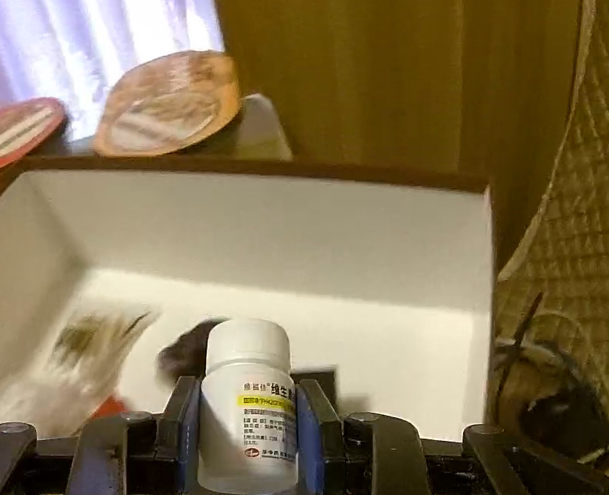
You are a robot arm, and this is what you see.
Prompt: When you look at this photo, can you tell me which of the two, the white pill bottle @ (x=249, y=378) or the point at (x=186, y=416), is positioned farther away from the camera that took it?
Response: the white pill bottle @ (x=249, y=378)

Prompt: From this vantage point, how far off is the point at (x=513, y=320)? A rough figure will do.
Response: about 30 inches

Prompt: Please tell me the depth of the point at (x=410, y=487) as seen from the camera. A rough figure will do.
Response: about 3 inches

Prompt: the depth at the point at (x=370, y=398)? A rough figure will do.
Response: about 13 inches

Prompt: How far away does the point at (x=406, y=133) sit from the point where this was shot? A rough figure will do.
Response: about 29 inches

